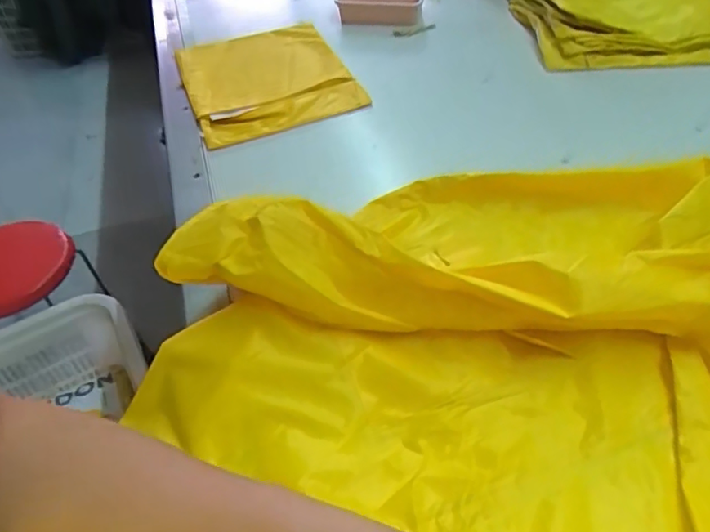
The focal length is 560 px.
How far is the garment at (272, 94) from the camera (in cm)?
97.0
